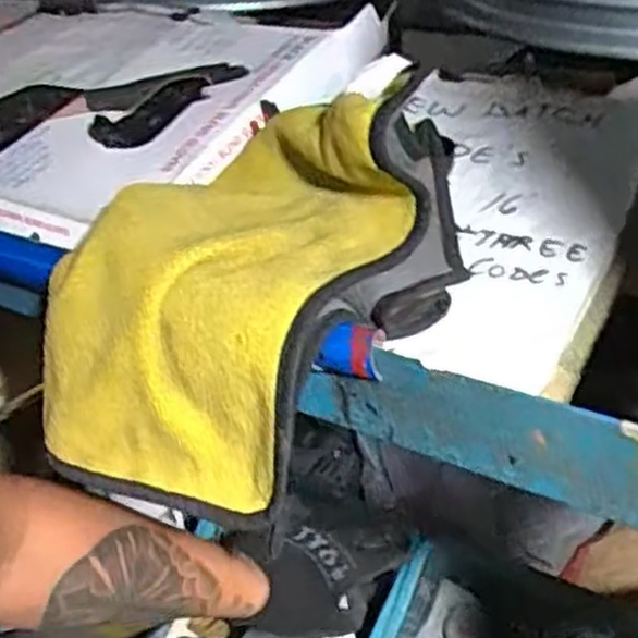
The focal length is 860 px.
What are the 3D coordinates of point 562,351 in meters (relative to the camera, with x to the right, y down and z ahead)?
(0.112, 0.015, 0.402)

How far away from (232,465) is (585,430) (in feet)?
0.531

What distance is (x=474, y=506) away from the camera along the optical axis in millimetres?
1194

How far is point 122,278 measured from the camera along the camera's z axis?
0.389 m

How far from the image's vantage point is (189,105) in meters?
0.540

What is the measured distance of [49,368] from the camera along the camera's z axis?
0.411 m

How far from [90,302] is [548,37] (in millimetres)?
525

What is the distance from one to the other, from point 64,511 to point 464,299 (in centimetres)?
23.9

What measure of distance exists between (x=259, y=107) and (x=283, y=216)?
0.378 ft

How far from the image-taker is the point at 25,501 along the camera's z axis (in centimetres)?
43.6

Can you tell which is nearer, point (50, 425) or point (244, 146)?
point (50, 425)

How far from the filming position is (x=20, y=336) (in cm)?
109.7

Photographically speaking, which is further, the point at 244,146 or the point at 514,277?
the point at 244,146

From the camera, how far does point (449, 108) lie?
572 millimetres

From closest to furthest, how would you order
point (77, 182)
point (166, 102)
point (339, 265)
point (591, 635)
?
point (339, 265) → point (77, 182) → point (166, 102) → point (591, 635)

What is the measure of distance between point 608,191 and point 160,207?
0.238m

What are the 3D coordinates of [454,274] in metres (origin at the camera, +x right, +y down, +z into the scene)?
(0.060, -0.019, 0.390)

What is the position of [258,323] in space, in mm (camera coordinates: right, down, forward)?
(-26, 2, 365)

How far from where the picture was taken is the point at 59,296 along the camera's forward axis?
0.401 metres

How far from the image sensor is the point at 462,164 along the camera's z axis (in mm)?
513

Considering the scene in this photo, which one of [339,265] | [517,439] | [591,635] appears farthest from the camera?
[591,635]

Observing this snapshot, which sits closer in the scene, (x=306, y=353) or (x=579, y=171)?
(x=306, y=353)

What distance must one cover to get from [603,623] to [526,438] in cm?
53.2
